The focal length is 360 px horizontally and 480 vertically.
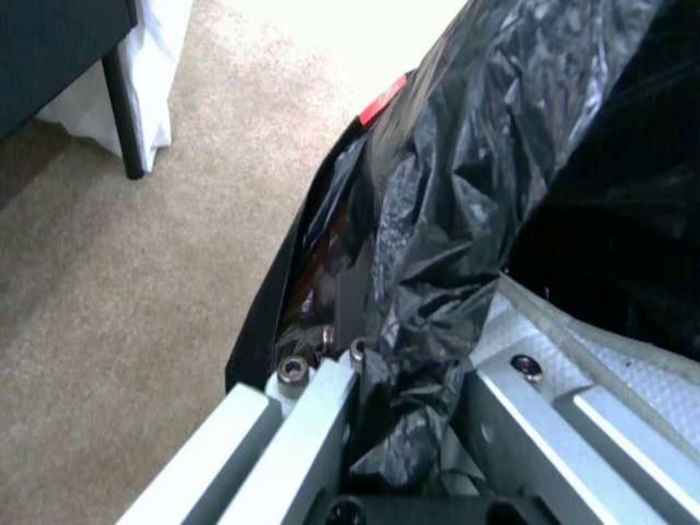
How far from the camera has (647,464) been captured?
0.072m

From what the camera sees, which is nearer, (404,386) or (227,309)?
(404,386)

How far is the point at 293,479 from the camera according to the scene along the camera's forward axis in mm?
70

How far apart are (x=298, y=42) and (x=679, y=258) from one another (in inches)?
35.65

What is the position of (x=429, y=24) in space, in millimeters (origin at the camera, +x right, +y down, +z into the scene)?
(270, -593, 1174)

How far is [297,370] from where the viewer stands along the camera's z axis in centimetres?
10.1

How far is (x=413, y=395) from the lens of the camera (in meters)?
0.085

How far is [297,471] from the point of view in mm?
71

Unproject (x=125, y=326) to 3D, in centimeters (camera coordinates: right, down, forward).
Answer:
(-29.4, 6.2, 46.8)

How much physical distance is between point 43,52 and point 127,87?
0.153 m

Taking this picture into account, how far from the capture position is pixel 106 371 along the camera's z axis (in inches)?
17.20

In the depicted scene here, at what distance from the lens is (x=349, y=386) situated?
0.092 meters

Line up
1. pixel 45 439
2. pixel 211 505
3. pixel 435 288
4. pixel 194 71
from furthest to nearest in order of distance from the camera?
1. pixel 194 71
2. pixel 45 439
3. pixel 435 288
4. pixel 211 505

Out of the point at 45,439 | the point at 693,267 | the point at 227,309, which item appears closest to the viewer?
the point at 693,267

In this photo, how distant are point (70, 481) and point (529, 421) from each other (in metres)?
0.474

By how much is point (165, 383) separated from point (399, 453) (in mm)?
446

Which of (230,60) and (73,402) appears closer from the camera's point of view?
(73,402)

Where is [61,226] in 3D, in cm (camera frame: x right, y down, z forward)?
(-41.2, -4.0, 51.0)

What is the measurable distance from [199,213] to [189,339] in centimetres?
17.4

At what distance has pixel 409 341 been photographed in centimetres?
8.7

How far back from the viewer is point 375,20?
1.082 metres

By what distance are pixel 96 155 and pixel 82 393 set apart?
31.3 centimetres

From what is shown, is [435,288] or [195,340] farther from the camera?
[195,340]
